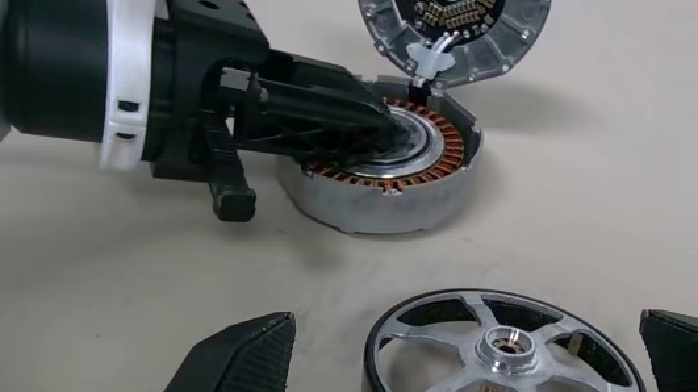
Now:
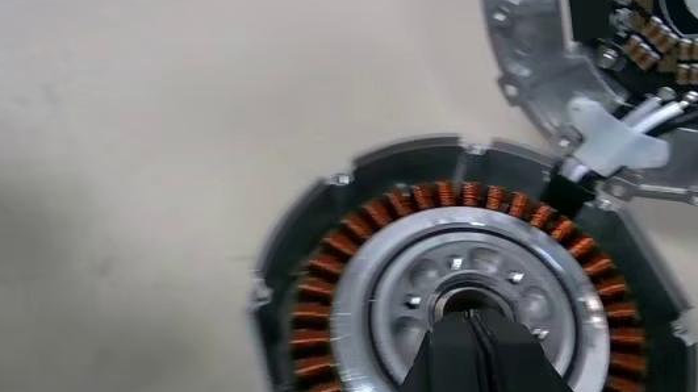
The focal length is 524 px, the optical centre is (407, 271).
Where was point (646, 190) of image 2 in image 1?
[451, 82]
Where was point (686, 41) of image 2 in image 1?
[445, 9]
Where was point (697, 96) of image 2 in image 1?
[457, 32]
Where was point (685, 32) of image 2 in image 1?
[443, 5]
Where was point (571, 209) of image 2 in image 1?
[423, 102]
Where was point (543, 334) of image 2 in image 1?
[413, 137]
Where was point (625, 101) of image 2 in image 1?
[430, 42]
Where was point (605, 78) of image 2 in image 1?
[419, 33]
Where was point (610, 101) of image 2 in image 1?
[424, 43]
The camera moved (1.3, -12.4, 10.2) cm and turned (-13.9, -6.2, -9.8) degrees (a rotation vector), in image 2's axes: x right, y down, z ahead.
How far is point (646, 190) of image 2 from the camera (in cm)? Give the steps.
Match in image 1: (451, 82)
Lens distortion: small
With the camera's turn undone = (451, 82) rotated by (13.9, 6.2, 9.8) degrees = (567, -66)
Shift in y = -66 - 190 = -256 px
Pixels from centre = -66 - 271 = -337 px
Depth = (focal length * move down - pixels from centre * move ahead) / shift = (524 * (-12.4) - (-337) * 10.2) / (-256) = (-6497.6 - (-3437.4)) / (-256) = -3060.2 / (-256) = 12.0 cm
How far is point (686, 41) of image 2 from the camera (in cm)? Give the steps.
Match in image 1: (445, 9)
Lens distortion: small
With the camera's turn undone = (445, 9) rotated by (13.9, 6.2, 9.8) degrees = (580, -165)
Shift in y = -165 - 41 = -206 px
Pixels from centre = -165 - 271 = -436 px
Depth = (focal length * move down - pixels from centre * move ahead) / shift = (524 * (-12.4) - (-436) * 10.2) / (-206) = (-6497.6 - (-4447.2)) / (-206) = -2050.4 / (-206) = 10.0 cm
